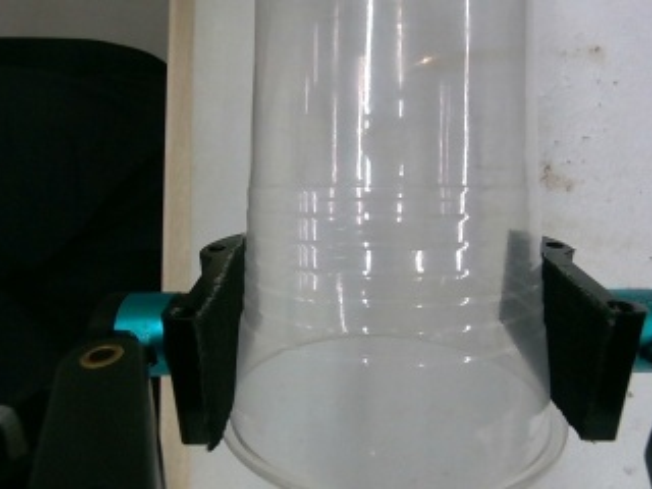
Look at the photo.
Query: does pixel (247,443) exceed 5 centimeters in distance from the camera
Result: yes
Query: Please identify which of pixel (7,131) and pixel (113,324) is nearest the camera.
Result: pixel (113,324)
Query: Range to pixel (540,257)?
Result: 9.4 centimeters
